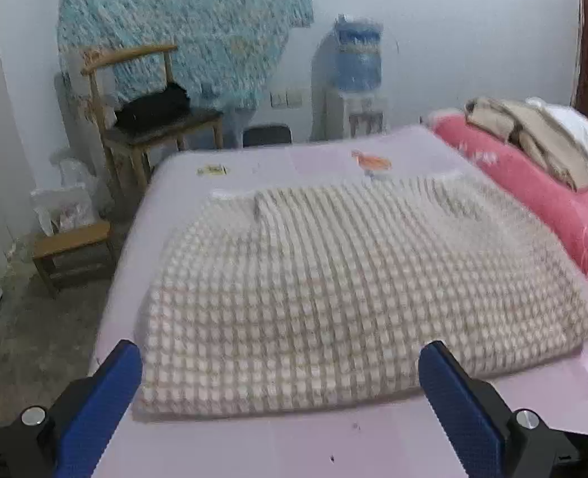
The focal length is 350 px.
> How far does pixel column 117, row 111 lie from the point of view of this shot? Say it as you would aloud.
forty-four inches
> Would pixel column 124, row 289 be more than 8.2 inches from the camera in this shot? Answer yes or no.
yes
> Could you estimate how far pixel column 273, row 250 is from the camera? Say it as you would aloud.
fourteen inches
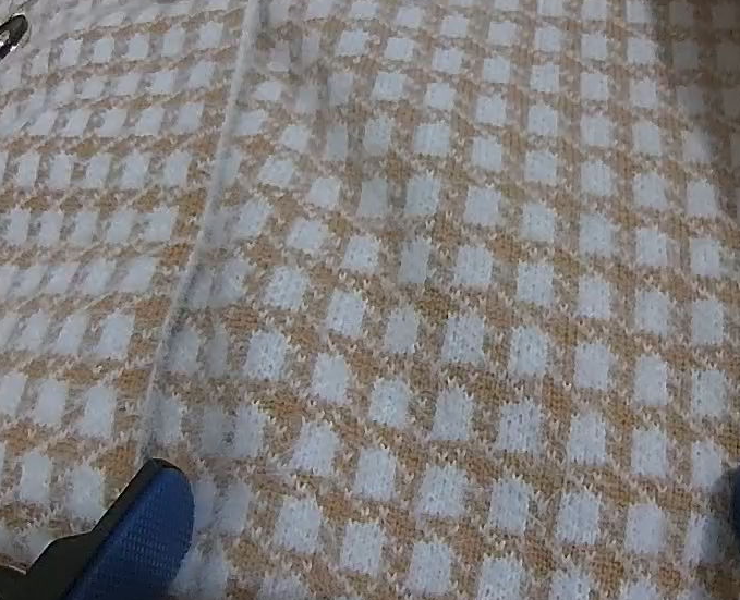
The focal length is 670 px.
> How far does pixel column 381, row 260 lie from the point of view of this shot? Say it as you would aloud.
five inches
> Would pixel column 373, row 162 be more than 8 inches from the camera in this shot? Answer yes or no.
no
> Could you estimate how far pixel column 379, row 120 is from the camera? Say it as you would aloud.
five inches
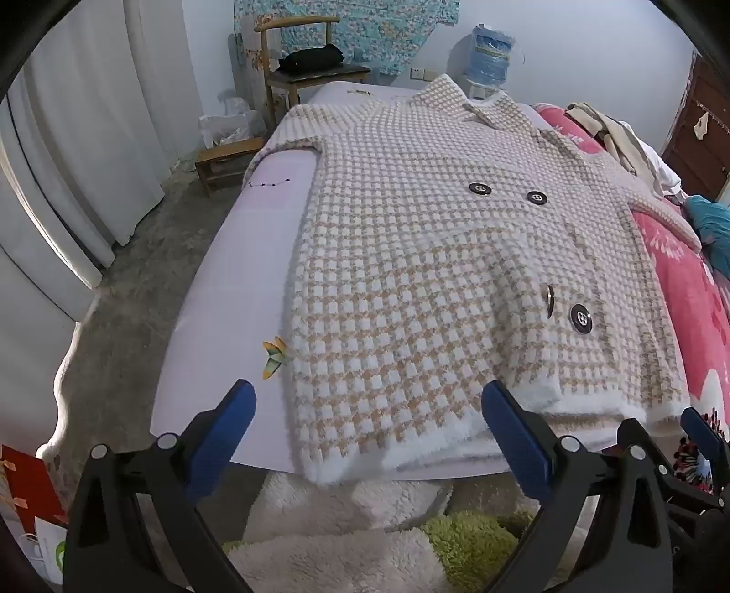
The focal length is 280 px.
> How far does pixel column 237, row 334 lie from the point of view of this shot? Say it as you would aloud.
eight inches
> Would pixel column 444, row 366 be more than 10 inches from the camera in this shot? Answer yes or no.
no
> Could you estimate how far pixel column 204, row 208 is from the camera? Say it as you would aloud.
thirty-eight inches
